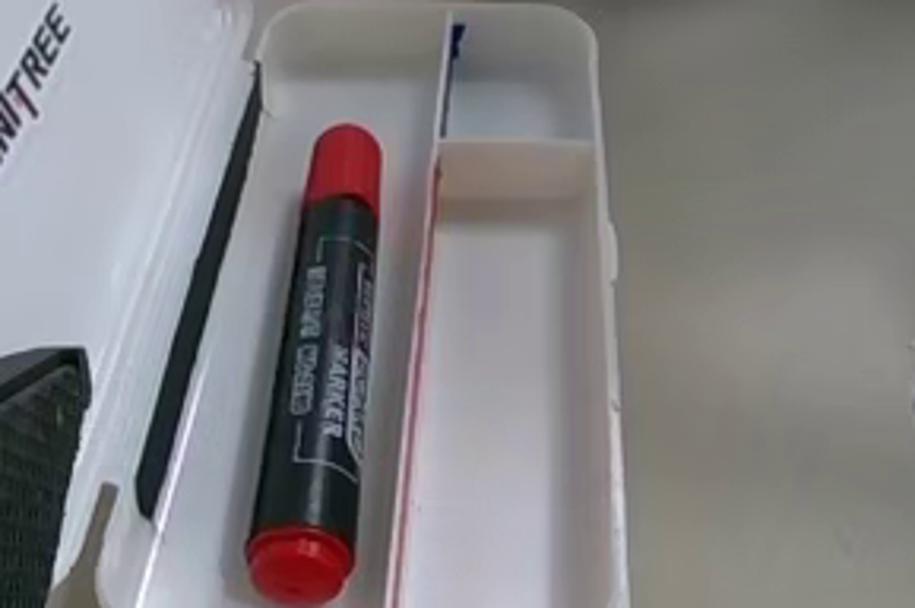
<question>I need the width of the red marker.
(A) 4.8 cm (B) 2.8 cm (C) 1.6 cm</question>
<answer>(C)</answer>
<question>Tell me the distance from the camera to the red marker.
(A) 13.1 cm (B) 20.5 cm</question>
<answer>(B)</answer>
